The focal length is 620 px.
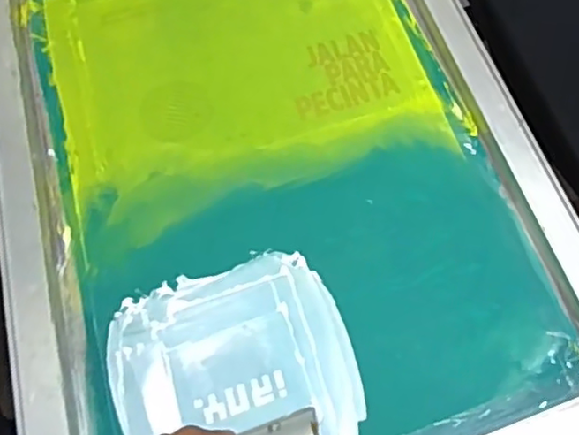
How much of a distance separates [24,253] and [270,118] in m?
0.241

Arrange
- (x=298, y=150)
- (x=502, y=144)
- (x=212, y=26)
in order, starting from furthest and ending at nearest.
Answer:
(x=212, y=26), (x=298, y=150), (x=502, y=144)

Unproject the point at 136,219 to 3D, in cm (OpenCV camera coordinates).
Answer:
(-13.2, 0.2, 59.1)

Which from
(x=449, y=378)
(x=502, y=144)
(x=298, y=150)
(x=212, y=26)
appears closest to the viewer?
(x=449, y=378)

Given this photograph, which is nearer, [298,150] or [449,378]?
[449,378]

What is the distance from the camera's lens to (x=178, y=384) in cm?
52.0

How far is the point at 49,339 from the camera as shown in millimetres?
526

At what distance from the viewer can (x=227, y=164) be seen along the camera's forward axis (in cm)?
60.2

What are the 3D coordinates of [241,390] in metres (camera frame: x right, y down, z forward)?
(-0.035, 0.137, 0.512)

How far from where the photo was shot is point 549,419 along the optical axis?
45.0cm

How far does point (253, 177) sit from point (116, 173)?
12.7 cm

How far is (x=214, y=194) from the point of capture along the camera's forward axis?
0.591 meters

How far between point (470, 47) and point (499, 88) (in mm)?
56

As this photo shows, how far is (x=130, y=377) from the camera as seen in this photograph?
526 millimetres

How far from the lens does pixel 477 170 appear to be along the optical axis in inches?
22.14

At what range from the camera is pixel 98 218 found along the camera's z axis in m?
0.597

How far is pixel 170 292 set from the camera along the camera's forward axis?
0.556 m

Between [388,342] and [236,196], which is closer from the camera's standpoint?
[388,342]

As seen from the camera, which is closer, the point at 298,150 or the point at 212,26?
the point at 298,150

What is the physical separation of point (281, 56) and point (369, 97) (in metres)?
0.104

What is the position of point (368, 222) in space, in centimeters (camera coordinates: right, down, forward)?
(7.3, 0.4, 55.8)

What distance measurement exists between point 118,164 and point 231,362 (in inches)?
8.70

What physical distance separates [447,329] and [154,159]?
31.4cm
